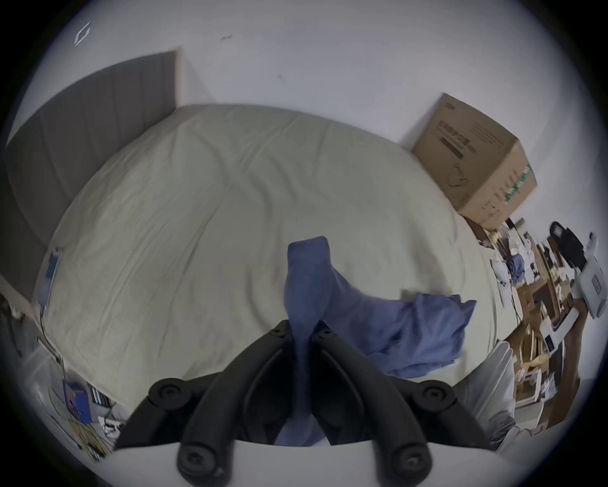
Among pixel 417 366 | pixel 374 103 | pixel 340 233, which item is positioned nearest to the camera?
pixel 417 366

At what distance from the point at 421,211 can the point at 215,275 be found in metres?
0.611

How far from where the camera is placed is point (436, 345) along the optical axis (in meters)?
0.225

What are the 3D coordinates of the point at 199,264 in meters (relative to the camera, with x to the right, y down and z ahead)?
(-0.165, 0.032, 0.253)

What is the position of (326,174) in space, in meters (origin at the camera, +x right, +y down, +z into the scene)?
(0.061, -0.191, 0.468)

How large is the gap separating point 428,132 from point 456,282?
38.69 inches

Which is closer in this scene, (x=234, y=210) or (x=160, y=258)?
(x=160, y=258)

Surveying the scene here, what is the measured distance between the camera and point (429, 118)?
782mm

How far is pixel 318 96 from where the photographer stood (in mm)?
756

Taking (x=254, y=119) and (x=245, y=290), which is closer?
(x=245, y=290)

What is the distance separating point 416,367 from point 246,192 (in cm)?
46.7

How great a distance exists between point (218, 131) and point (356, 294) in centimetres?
65.0

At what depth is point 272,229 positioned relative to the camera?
0.324m

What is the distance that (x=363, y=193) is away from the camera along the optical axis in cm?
46.2

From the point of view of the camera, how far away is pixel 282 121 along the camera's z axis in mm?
656

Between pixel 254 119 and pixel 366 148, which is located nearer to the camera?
pixel 254 119

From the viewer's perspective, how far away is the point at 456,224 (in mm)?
565

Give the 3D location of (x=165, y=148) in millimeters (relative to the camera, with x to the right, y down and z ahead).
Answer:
(-434, -300, 399)

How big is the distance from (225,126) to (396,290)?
732 millimetres

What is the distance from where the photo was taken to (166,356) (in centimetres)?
16.4

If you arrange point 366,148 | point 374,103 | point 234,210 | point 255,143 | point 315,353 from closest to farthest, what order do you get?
point 315,353 < point 234,210 < point 255,143 < point 366,148 < point 374,103

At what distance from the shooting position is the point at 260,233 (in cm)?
31.3

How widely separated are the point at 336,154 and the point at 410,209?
0.994 feet
